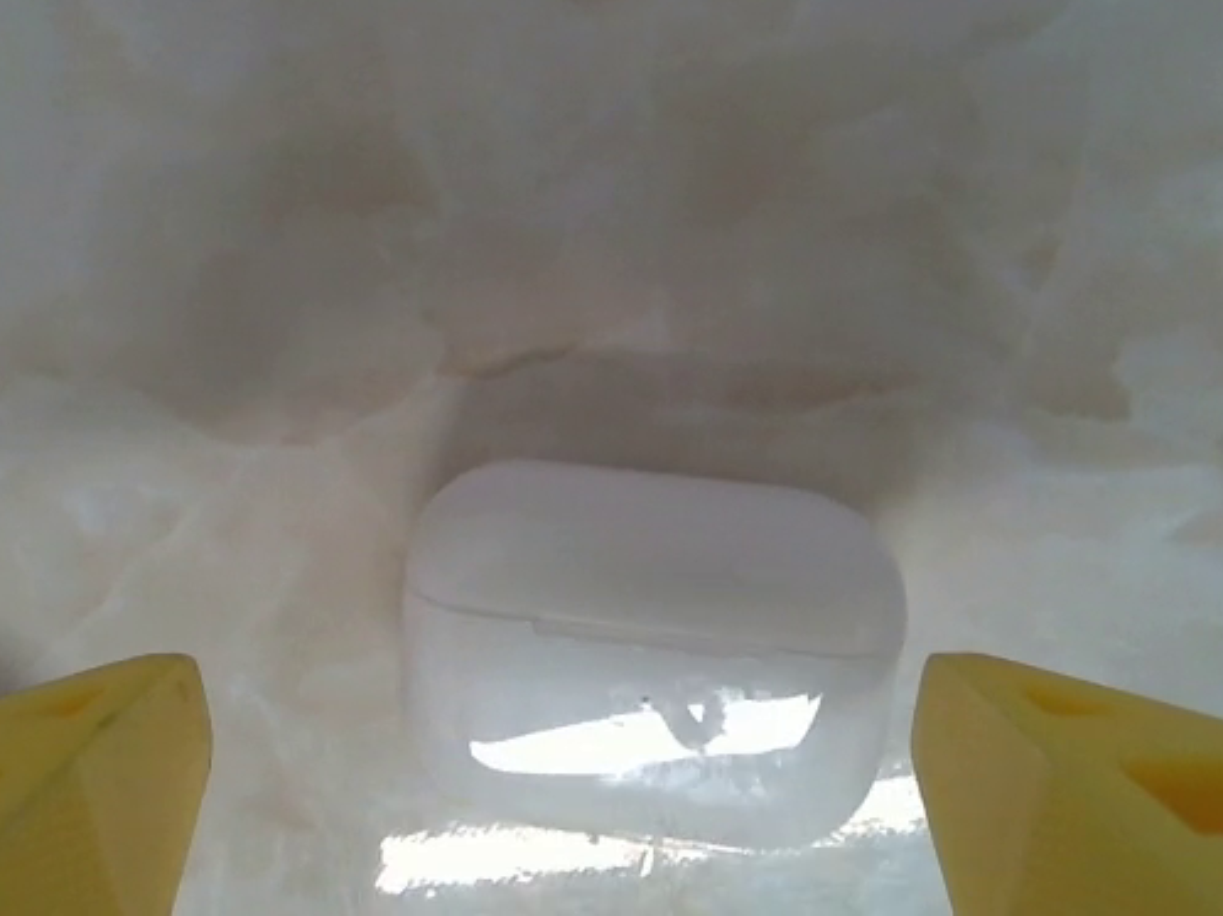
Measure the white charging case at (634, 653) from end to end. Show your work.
True span ≈ 5.6 cm
Edge pixels: (406, 629), (892, 681)
Span in pixels = sqrt((892 - 406)^2 + (681 - 629)^2) = 489 px
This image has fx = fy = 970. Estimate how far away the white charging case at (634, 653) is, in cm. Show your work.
Depth = focal length * true span / span in pixels = 970 * 5.6 / 489 = 11.1 cm
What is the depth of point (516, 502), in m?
0.111
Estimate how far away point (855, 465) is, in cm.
12.5
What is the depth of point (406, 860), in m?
0.137
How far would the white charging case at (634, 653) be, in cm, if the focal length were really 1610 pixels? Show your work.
Depth = focal length * true span / span in pixels = 1610 * 5.6 / 489 = 18.4 cm
